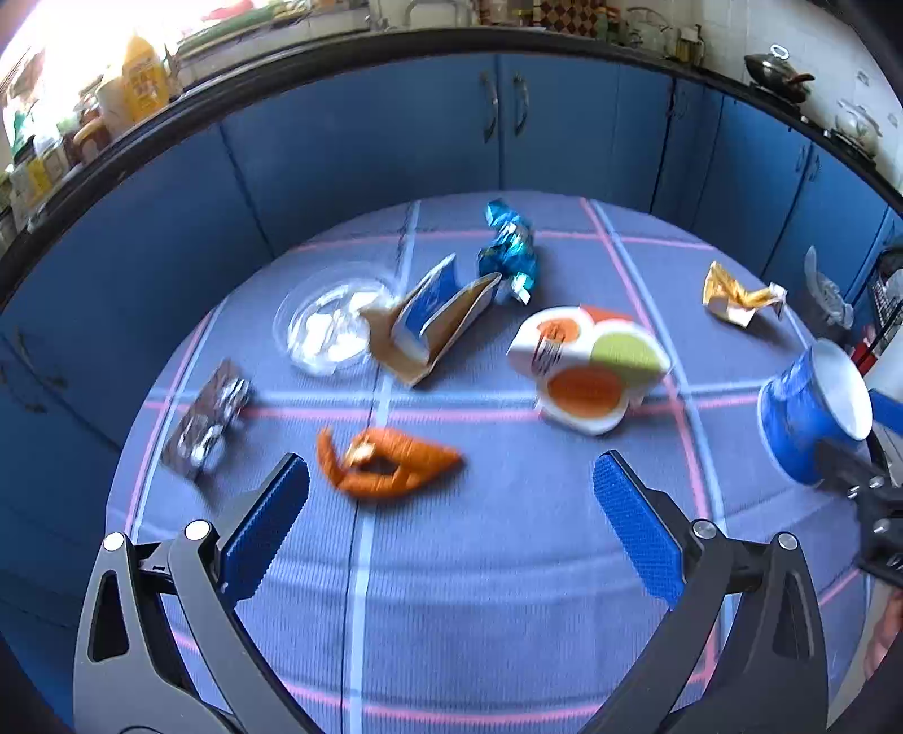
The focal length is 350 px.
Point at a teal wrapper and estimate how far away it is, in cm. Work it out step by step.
Pixel: (508, 254)
Opposite edges: (482, 248), (536, 255)
Apparent size = √((536 - 482)² + (255 - 248)²) = 54 px
Physical size ≈ 3.4 cm
Depth = focal length × physical size / apparent size = 350 × 3.4 / 54 = 22.0 cm
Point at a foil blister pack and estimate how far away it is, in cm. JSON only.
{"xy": [206, 424], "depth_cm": 15.4}
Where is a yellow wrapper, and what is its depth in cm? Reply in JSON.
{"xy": [740, 294], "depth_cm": 19.1}
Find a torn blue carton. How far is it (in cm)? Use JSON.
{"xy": [434, 318], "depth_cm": 18.0}
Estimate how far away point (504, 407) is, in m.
0.175
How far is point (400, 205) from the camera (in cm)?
31.0
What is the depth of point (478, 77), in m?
0.358
